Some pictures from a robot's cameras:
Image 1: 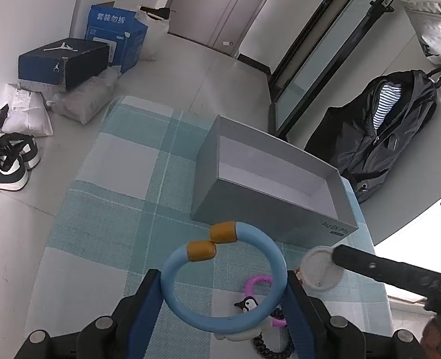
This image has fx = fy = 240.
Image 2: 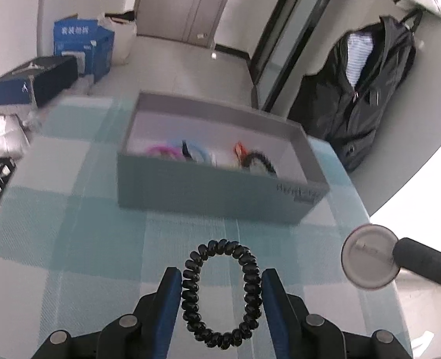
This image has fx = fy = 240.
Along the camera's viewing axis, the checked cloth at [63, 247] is 5.9 inches out.
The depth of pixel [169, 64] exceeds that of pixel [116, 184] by 53.5 inches.
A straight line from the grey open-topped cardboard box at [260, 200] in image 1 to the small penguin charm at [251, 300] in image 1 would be 3.3 inches long.
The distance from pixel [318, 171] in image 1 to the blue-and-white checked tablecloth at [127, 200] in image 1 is 9.4 inches.
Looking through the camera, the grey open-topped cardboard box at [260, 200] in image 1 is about 8.0 inches away.
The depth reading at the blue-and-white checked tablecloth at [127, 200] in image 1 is 8.2 inches.
